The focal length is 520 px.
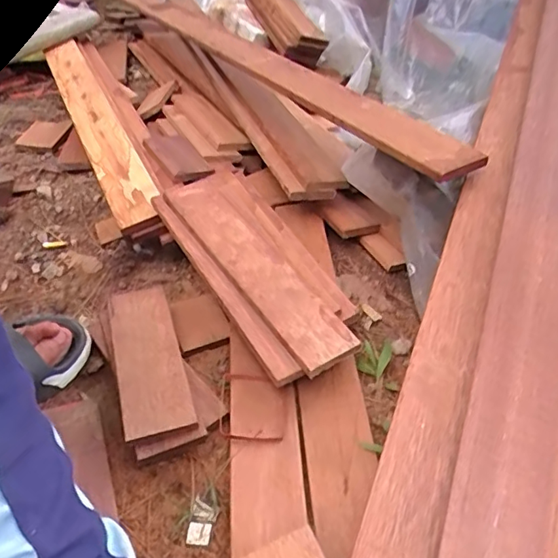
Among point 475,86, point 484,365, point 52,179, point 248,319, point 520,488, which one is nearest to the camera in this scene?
point 520,488

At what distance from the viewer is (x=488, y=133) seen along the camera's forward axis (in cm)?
61.4

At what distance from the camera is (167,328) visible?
566 mm

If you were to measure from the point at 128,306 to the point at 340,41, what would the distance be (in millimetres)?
740

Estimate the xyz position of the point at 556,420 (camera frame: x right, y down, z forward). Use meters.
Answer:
(0.199, 0.102, 0.375)

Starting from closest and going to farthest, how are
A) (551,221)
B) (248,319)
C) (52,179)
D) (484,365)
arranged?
(484,365), (551,221), (248,319), (52,179)

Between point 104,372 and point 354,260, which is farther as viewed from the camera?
point 354,260

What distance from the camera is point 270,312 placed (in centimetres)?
54.1

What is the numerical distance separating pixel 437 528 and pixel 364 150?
16.91 inches

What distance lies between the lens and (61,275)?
27.01 inches

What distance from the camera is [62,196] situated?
0.81 meters

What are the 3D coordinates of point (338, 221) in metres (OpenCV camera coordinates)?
(0.082, -0.080, 0.720)

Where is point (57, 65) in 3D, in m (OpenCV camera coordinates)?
(-0.426, -0.411, 1.008)

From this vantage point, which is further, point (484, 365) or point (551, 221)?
point (551, 221)

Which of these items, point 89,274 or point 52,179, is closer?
point 89,274

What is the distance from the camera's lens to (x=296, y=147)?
75.7 cm

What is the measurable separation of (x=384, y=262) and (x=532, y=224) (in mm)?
245

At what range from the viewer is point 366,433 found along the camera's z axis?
0.50 meters

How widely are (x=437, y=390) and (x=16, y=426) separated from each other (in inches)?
12.20

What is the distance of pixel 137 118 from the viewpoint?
878mm

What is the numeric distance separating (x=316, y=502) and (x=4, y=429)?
0.934 ft

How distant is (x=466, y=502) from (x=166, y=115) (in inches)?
30.29

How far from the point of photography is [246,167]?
85.5 centimetres
